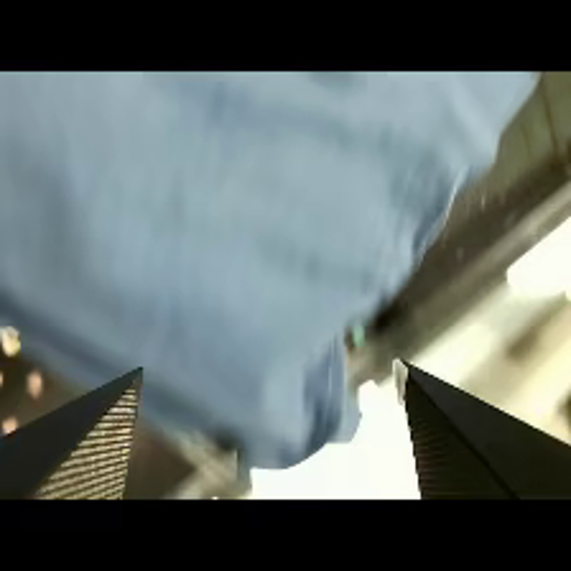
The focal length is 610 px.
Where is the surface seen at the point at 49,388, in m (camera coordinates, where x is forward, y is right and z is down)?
(0.301, -0.107, 0.046)

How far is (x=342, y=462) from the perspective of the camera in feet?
1.320

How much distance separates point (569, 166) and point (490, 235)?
9.5cm

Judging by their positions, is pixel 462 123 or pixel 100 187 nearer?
pixel 100 187

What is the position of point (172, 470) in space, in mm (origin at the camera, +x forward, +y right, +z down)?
(341, -52, 98)

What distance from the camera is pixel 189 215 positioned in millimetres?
325

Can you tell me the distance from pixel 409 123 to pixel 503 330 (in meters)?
0.183

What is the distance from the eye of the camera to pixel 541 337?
496 millimetres

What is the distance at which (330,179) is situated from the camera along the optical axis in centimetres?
36.8

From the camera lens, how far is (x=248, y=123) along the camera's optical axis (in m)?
0.336

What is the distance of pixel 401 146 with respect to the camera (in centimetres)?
39.2

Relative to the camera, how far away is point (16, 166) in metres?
0.282

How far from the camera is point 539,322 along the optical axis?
19.37 inches

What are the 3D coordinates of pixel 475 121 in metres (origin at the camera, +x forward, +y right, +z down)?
(0.422, 0.144, -0.120)

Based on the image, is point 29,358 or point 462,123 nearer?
point 29,358

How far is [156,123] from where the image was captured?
31.1 centimetres

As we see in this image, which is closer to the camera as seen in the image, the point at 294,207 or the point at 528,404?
the point at 294,207

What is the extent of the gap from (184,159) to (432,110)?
0.584 feet

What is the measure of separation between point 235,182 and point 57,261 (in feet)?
0.341

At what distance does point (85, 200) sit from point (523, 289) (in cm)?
34.1

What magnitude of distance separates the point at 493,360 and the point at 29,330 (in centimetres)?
34.0
